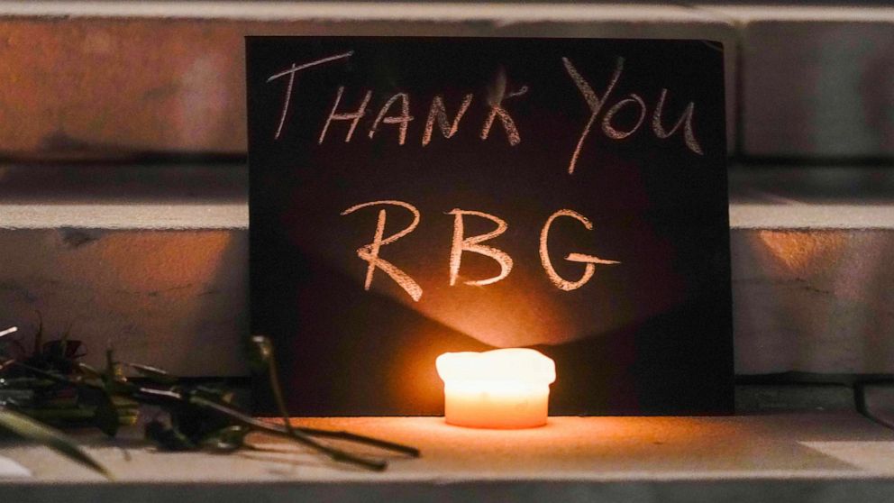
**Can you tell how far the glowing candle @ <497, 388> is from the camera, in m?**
~1.26 metres.

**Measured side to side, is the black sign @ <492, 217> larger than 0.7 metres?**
No.

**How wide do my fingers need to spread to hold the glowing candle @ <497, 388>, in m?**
~0.07 metres.

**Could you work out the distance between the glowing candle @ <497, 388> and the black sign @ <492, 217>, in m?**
~0.15 metres.

